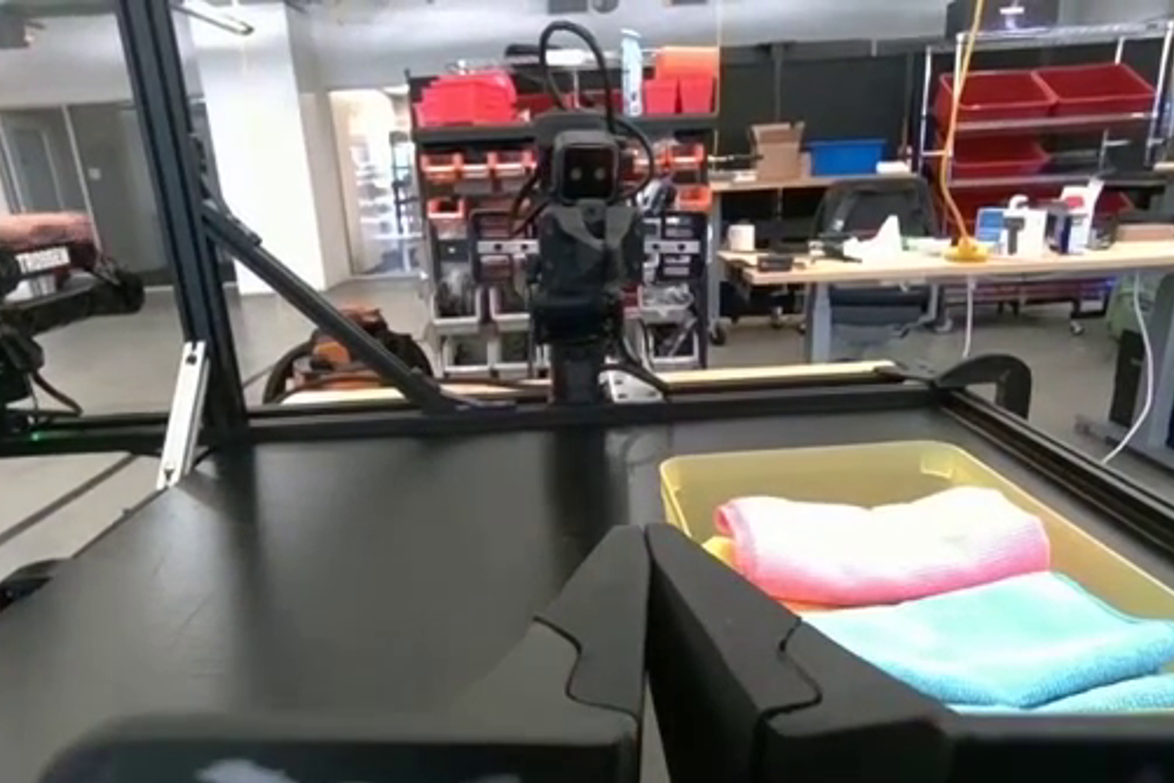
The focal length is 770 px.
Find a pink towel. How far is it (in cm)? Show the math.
Location: (835, 554)
Endpoints: (733, 555), (1047, 540)
Size in the image = √((1047 - 733)² + (555 - 540)²) = 314 px
Actual size ≈ 14.4 cm
Depth = focal length × actual size / size in the image = 770 × 14.4 / 314 = 35.3 cm
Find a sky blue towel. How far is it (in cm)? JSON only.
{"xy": [1013, 643], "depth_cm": 30.3}
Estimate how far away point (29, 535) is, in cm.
241.4
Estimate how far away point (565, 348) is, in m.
0.750
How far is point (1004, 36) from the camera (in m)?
3.545
